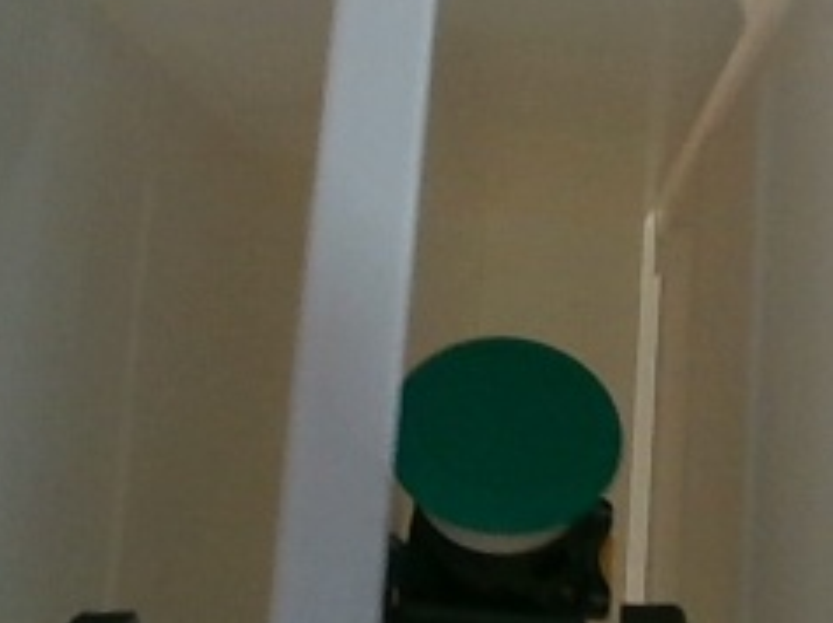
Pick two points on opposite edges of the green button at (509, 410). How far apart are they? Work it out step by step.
True span ≈ 3.1 cm
Edge pixels: (509, 337), (509, 533)
Apparent span = 533 - 337 = 196 px
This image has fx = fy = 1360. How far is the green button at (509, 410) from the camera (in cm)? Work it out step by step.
Distance from the camera = focal length · true span / apparent span = 1360 · 3.1 / 196 = 21.5 cm
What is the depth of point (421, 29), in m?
0.168
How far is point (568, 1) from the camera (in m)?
0.235
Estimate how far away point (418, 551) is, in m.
0.215
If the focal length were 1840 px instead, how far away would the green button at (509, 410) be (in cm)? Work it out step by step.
Distance from the camera = focal length · true span / apparent span = 1840 · 3.1 / 196 = 29.1 cm
